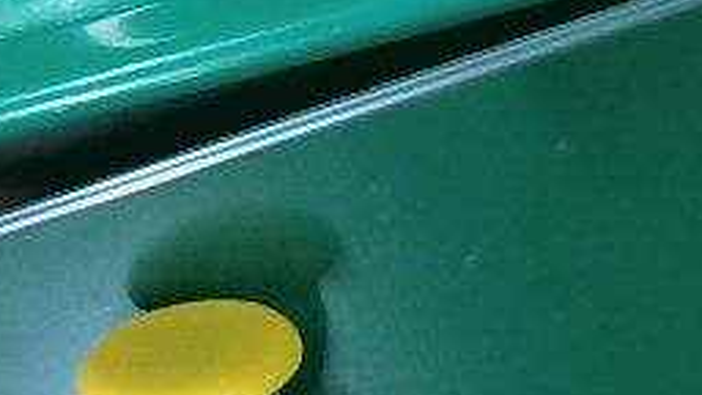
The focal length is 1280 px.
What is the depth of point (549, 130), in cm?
23.9
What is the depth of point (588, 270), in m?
0.24
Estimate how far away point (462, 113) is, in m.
0.24
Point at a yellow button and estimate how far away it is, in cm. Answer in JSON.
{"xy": [193, 366], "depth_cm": 22.5}
